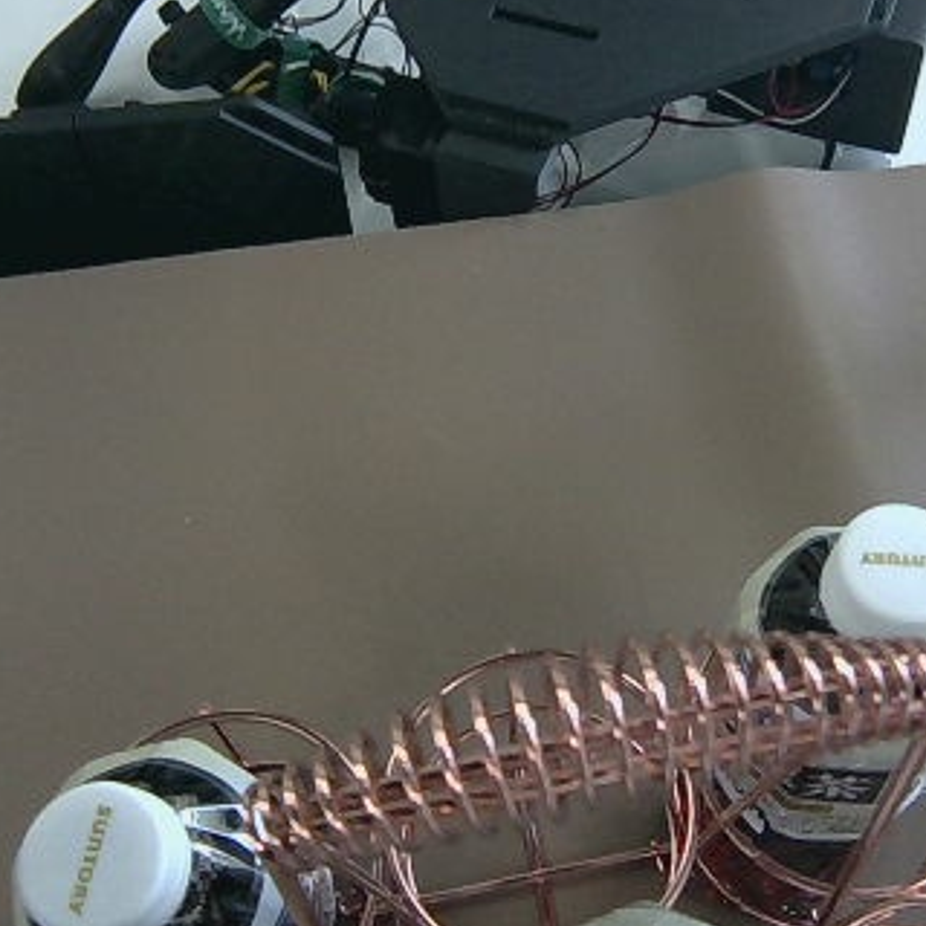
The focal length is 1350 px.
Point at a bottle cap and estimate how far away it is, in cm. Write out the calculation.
Pixel: (102, 860)
Endpoints: (27, 830), (180, 898)
Size in pixels = sqrt((180 - 27)^2 + (898 - 830)^2) = 167 px
Physical size: about 3.3 cm
Distance = focal length * physical size / size in pixels = 1350 * 3.3 / 167 = 26.7 cm
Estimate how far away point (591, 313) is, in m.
0.584
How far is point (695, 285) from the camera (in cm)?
59.3
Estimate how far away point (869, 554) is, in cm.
30.0
